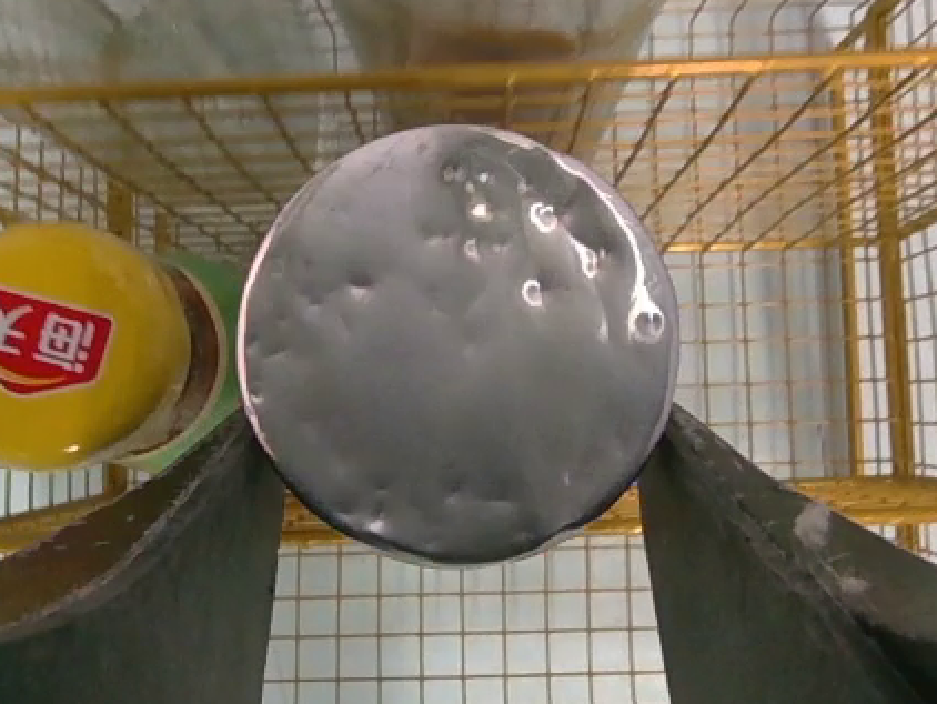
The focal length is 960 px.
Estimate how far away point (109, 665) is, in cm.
7.2
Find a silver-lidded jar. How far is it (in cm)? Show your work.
Position in the image: (456, 325)
Edges: (238, 344), (676, 344)
Span in the image = 676 - 238 = 438 px
Real span ≈ 5.5 cm
Distance from the camera = focal length · real span / span in the image = 960 · 5.5 / 438 = 12.1 cm
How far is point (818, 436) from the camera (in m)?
0.335
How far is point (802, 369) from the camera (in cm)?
33.7
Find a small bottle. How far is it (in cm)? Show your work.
Position in the image: (76, 365)
Edges: (76, 466), (80, 228)
Span in the image = √((80 - 76)² + (466 - 228)²) = 238 px
Real span ≈ 3.0 cm
Distance from the camera = focal length · real span / span in the image = 960 · 3.0 / 238 = 12.1 cm
